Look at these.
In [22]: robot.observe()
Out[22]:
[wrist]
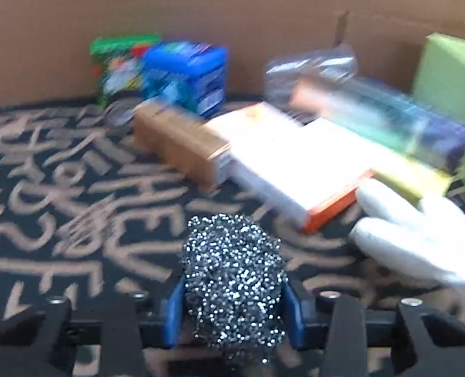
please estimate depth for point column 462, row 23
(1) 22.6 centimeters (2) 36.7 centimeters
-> (2) 36.7 centimeters
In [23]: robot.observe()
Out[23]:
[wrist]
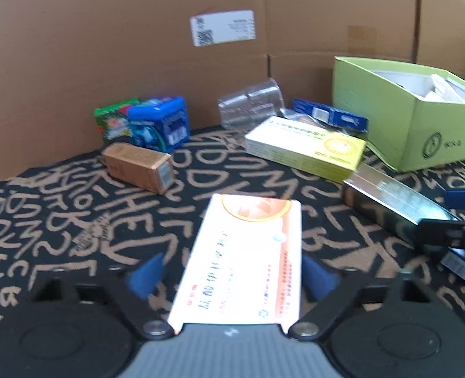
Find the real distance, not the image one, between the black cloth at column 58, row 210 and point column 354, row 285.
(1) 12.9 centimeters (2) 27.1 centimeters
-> (2) 27.1 centimeters
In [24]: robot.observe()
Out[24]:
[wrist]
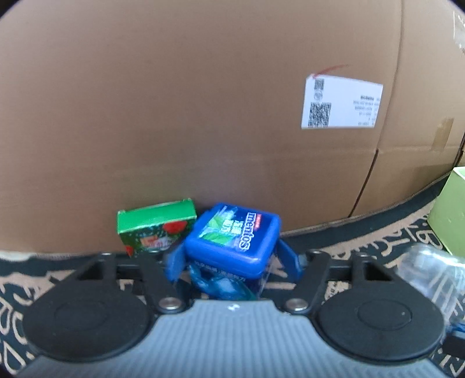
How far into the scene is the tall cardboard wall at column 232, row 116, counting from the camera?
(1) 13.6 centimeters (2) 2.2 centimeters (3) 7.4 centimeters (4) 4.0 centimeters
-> (1) 13.6 centimeters
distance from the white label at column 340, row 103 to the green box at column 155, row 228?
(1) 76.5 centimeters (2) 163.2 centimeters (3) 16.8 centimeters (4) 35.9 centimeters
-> (3) 16.8 centimeters
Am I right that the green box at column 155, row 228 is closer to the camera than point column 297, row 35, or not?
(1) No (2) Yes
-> (1) No
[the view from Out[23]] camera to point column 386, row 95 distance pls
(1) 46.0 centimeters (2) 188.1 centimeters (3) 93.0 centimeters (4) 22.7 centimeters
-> (4) 22.7 centimeters
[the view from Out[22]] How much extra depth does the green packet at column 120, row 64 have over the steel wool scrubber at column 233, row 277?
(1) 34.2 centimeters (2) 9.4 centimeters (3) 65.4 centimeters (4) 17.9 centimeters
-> (4) 17.9 centimeters
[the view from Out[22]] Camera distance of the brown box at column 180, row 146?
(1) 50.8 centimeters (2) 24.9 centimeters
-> (2) 24.9 centimeters
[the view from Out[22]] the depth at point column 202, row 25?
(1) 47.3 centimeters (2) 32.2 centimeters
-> (2) 32.2 centimeters
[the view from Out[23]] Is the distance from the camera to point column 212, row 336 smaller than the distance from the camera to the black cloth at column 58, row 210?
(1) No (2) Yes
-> (2) Yes
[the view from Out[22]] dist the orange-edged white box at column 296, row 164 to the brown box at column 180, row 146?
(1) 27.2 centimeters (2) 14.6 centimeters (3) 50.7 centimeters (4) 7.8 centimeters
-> (4) 7.8 centimeters
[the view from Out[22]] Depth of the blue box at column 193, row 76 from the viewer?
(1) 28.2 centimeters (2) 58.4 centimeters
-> (1) 28.2 centimeters
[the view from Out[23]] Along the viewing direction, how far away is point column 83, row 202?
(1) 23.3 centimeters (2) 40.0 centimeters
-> (1) 23.3 centimeters
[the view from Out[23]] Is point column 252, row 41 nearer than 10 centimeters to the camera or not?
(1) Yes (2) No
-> (2) No
